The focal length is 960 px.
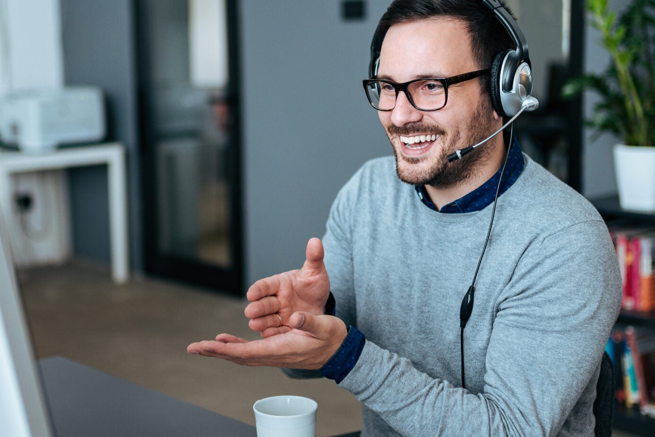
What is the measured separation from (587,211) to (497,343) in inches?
9.5

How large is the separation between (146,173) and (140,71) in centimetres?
56

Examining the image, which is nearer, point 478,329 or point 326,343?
point 326,343

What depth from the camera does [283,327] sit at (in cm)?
127

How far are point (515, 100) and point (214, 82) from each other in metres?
3.59

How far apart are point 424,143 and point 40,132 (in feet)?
12.3

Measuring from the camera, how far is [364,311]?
158 centimetres

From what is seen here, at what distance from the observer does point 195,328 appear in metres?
4.31

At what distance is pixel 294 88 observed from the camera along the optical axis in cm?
439

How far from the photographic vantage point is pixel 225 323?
4.39 m

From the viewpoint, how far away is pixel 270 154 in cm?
458

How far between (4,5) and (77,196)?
3.88 ft

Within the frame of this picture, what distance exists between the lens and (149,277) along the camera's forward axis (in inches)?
210

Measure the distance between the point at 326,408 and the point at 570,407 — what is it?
80.8 inches

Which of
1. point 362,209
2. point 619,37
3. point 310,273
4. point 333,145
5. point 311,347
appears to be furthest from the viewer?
point 333,145

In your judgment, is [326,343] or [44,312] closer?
[326,343]

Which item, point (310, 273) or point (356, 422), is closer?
point (310, 273)

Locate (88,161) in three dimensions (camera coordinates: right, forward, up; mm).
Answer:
(-1268, 5048, 300)

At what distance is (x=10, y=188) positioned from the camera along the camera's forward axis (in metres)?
5.38

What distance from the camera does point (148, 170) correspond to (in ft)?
17.2

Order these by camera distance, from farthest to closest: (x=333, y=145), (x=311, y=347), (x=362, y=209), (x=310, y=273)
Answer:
(x=333, y=145) → (x=362, y=209) → (x=310, y=273) → (x=311, y=347)

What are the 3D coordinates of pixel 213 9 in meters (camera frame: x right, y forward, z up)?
(-0.57, 4.80, 1.05)

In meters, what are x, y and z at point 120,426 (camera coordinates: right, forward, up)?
(-0.30, 1.39, -0.30)
